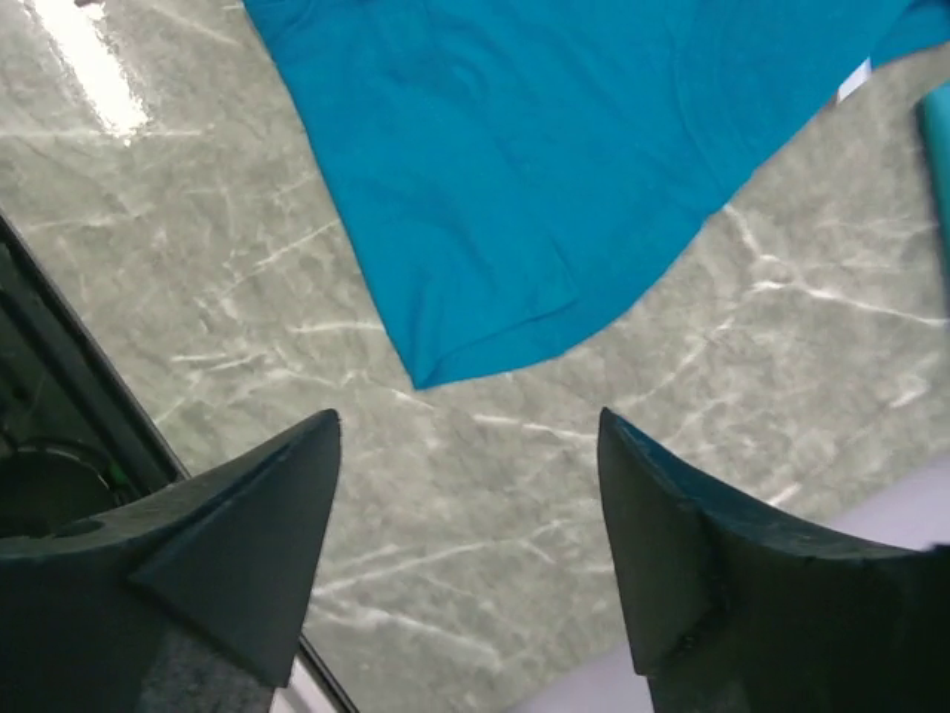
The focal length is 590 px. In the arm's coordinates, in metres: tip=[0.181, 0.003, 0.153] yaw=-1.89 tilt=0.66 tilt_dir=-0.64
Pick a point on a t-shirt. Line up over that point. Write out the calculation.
T-shirt: at (526, 155)
Going straight down, the gripper lands at: (407, 316)
Gap right in the picture ≈ 0.061 m
Gap up in the picture ≈ 0.077 m
Picture right, in the arm's axes = (cos(yaw), sin(yaw)) = (cos(-1.89), sin(-1.89)) = (-0.314, -0.949)
Picture up, in the arm's axes = (-sin(yaw), cos(yaw)) = (0.949, -0.314)
Move = gap right * picture right + gap up * picture up = 0.061 * (-0.314, -0.949) + 0.077 * (0.949, -0.314) = (0.054, -0.082) m
Goal = tip + move = (0.181, 0.003) + (0.054, -0.082) = (0.235, -0.079) m
Length of the move = sqrt(0.054^2 + (-0.082)^2) = 0.098 m
Lined up before the move (within 0.02 m)? 0.098 >= 0.02, so no
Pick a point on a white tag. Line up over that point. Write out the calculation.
White tag: at (863, 73)
Going straight down, the gripper lands at: (407, 316)
Gap right in the picture ≈ 0.249 m
Gap up in the picture ≈ 0.121 m
Picture right, in the arm's axes = (cos(yaw), sin(yaw)) = (cos(-1.89), sin(-1.89)) = (-0.314, -0.949)
Picture up, in the arm's axes = (-sin(yaw), cos(yaw)) = (0.949, -0.314)
Move = gap right * picture right + gap up * picture up = 0.249 * (-0.314, -0.949) + 0.121 * (0.949, -0.314) = (0.037, -0.274) m
Goal = tip + move = (0.181, 0.003) + (0.037, -0.274) = (0.218, -0.271) m
Length of the move = sqrt(0.037^2 + (-0.274)^2) = 0.276 m
Lined up before the move (within 0.02 m)? 0.276 >= 0.02, so no
